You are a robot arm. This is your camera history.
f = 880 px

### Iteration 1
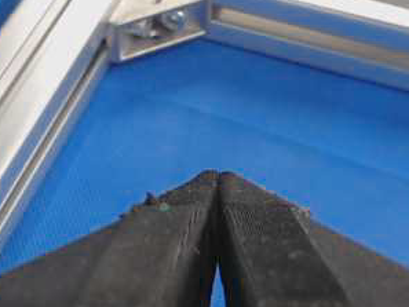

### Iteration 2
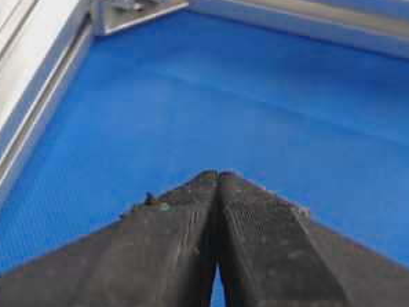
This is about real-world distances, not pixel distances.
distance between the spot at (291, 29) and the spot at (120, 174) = 0.09 m.
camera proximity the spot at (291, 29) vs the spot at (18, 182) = The spot at (18, 182).
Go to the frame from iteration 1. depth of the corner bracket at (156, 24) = 0.32 m.
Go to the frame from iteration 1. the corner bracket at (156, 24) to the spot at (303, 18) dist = 0.05 m.
